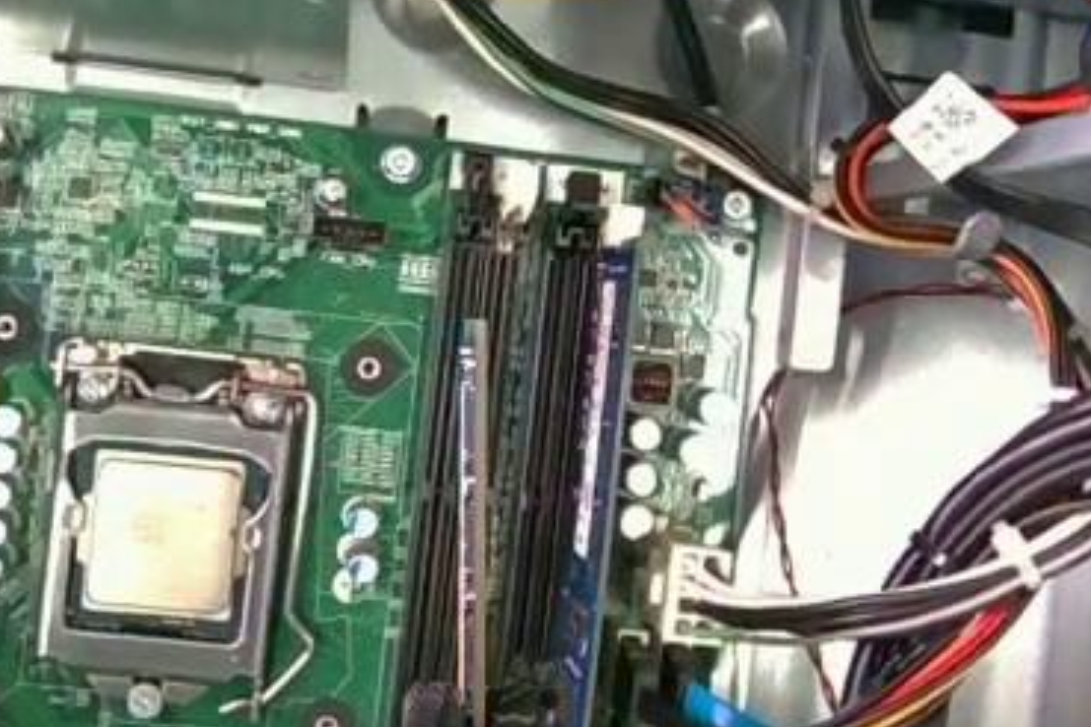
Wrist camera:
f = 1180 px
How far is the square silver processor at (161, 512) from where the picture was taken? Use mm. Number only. 237
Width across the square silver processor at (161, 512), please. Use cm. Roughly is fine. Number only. 3
